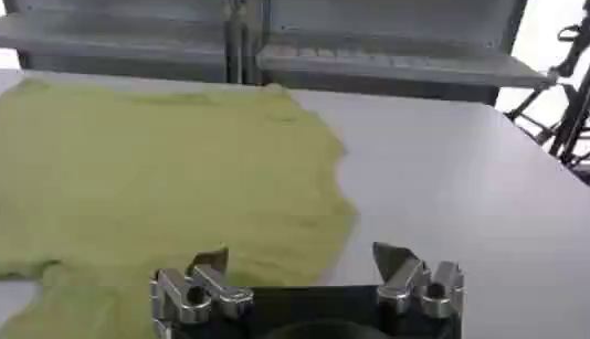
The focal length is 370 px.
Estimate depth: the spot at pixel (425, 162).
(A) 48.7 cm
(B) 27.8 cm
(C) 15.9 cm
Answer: A
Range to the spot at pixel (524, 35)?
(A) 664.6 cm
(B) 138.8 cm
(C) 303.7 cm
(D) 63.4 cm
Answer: B
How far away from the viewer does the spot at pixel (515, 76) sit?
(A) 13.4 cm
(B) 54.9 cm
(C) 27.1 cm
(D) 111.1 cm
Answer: D
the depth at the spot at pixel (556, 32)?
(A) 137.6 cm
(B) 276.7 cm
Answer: A
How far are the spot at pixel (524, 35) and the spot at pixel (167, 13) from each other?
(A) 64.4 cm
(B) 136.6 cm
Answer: B
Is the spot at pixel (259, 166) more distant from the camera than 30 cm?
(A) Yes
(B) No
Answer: A
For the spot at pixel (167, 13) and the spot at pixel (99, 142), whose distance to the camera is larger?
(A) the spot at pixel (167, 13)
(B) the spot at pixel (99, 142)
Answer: A
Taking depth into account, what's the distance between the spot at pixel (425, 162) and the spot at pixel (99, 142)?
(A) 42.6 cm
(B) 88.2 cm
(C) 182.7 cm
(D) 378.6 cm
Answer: A
